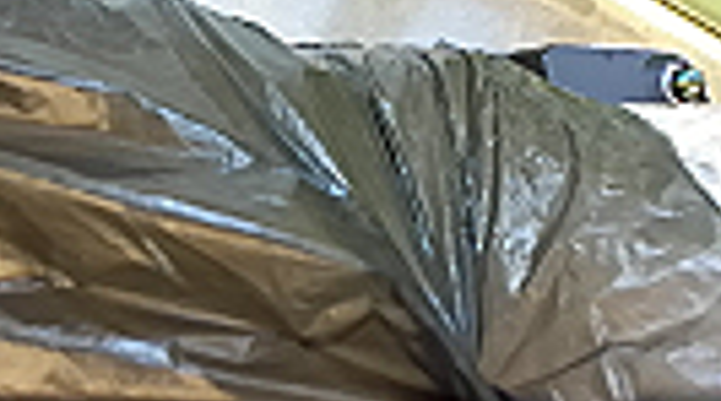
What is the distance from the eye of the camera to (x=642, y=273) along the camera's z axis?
0.13m

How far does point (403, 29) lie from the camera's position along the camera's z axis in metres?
0.82

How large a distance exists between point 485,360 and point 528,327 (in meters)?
0.01

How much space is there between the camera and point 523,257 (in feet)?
0.41

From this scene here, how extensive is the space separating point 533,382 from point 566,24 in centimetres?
93.4

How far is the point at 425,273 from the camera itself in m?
0.12

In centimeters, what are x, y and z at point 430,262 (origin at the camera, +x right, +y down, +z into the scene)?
(1.7, 1.5, 12.2)

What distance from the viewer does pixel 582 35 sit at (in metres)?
0.91

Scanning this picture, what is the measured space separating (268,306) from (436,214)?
49mm

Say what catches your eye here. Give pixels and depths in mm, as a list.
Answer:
- shiny dark trash bag (599,235): 132 mm

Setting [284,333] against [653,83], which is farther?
[653,83]

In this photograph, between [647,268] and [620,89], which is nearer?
[647,268]

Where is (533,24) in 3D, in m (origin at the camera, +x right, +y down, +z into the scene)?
(0.319, -0.324, 0.882)

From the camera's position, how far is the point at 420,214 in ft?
0.42

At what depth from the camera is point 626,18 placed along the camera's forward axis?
930mm

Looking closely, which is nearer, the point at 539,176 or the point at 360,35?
the point at 539,176

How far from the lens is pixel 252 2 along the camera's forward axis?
0.76 meters

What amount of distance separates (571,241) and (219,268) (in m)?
0.09
